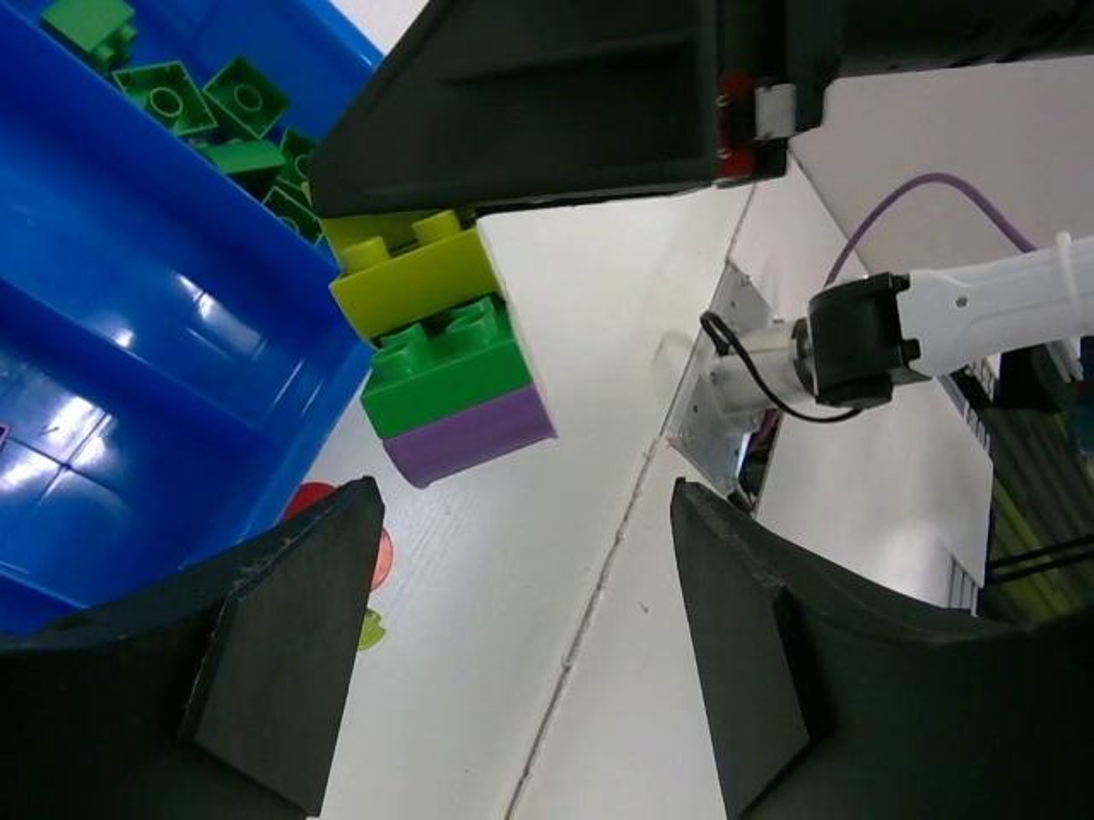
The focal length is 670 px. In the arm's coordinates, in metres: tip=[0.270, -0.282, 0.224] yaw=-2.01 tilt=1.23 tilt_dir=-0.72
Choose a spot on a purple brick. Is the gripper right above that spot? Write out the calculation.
Purple brick: pixel (510, 422)
Spot straight below the gripper: (254, 548)
Offset right in the image ~ -0.014 m, after correcting for the viewing angle (in raw pixels, the point is right of the landing spot)
Offset up in the image ~ 0.011 m
Image right, in the arm's axes = (cos(yaw), sin(yaw)) = (cos(-2.01), sin(-2.01)) = (-0.425, -0.905)
Image up, in the arm's axes = (-sin(yaw), cos(yaw)) = (0.905, -0.425)
Move = offset right * image right + offset up * image up = -0.014 * (-0.425, -0.905) + 0.011 * (0.905, -0.425) = (0.016, 0.008) m
Target = tip + move = (0.270, -0.282) + (0.016, 0.008) = (0.286, -0.274) m
Distance to move = sqrt(0.016**2 + 0.008**2) = 0.018 m
Lined up (within 0.02 m)? 0.018 < 0.02, so yes
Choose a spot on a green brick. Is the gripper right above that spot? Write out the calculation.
Green brick: pixel (457, 359)
Spot straight below the gripper: (254, 548)
Offset right in the image ~ -0.027 m, after correcting for the viewing angle (in raw pixels, the point is right of the landing spot)
Offset up in the image ~ 0.020 m
Image right, in the arm's axes = (cos(yaw), sin(yaw)) = (cos(-2.01), sin(-2.01)) = (-0.425, -0.905)
Image up, in the arm's axes = (-sin(yaw), cos(yaw)) = (0.905, -0.425)
Move = offset right * image right + offset up * image up = -0.027 * (-0.425, -0.905) + 0.020 * (0.905, -0.425) = (0.030, 0.016) m
Target = tip + move = (0.270, -0.282) + (0.030, 0.016) = (0.300, -0.266) m
Distance to move = sqrt(0.030**2 + 0.016**2) = 0.034 m
Lined up (within 0.02 m)? 0.034 >= 0.02, so no
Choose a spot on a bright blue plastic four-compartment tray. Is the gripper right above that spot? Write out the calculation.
Bright blue plastic four-compartment tray: pixel (183, 363)
Spot straight below the gripper: (254, 548)
Offset right in the image ~ -0.041 m
Offset up in the image ~ 0.082 m
Image right, in the arm's axes = (cos(yaw), sin(yaw)) = (cos(-2.01), sin(-2.01)) = (-0.425, -0.905)
Image up, in the arm's axes = (-sin(yaw), cos(yaw)) = (0.905, -0.425)
Move = offset right * image right + offset up * image up = -0.041 * (-0.425, -0.905) + 0.082 * (0.905, -0.425) = (0.092, 0.002) m
Target = tip + move = (0.270, -0.282) + (0.092, 0.002) = (0.362, -0.280) m
Distance to move = sqrt(0.092**2 + 0.002**2) = 0.092 m
Lined up (within 0.02 m)? 0.092 >= 0.02, so no
